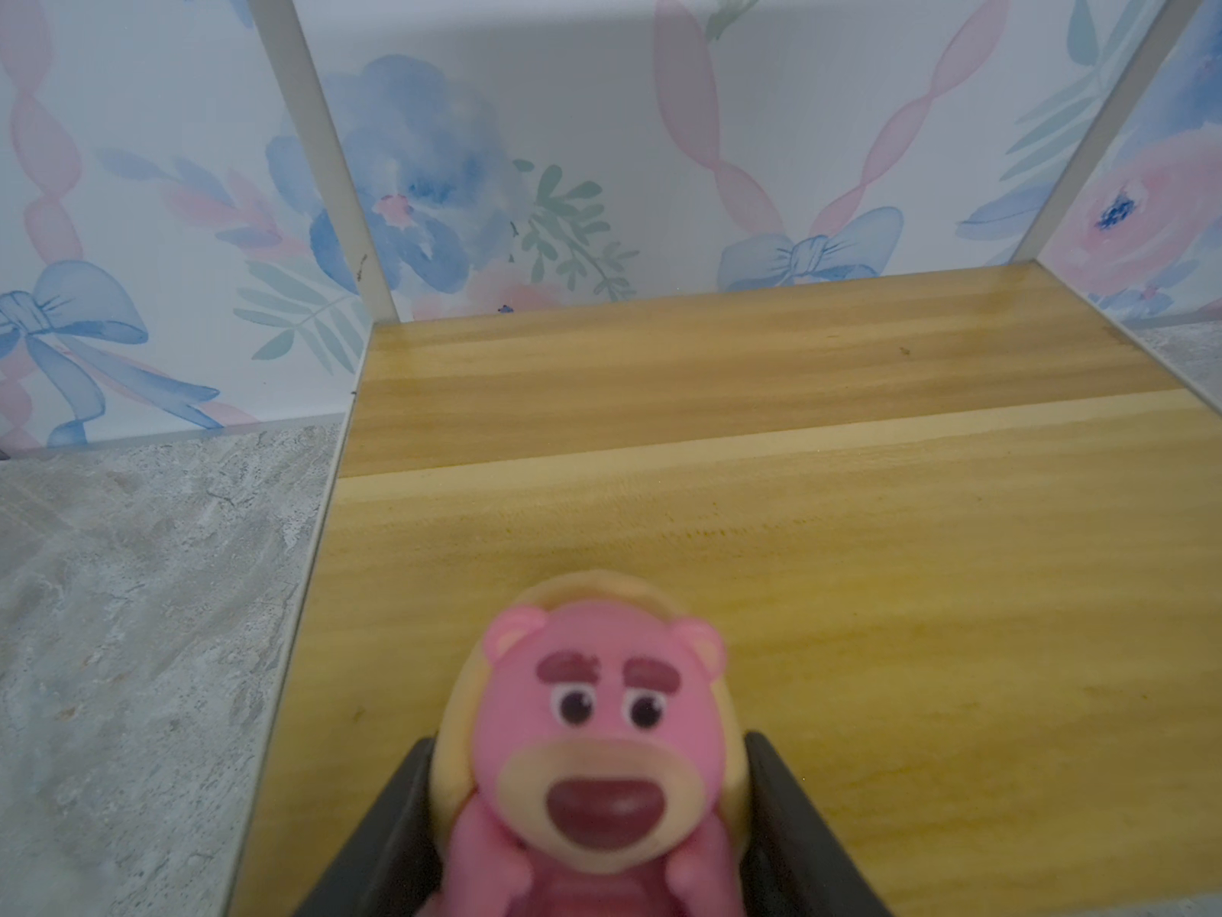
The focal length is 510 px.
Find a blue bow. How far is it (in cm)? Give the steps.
Pixel: (762, 262)
Endpoints: (718, 279), (899, 237)
Span in the image = sqrt((899 - 718)**2 + (279 - 237)**2) = 186 px
Actual span ~ 14.4 cm
Distance from the camera = focal length * actual span / span in the image = 510 * 14.4 / 186 = 39.5 cm
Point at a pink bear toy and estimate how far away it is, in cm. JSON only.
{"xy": [599, 816], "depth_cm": 6.3}
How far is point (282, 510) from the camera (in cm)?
35.8
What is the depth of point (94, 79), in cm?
27.1
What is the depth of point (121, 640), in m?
0.305
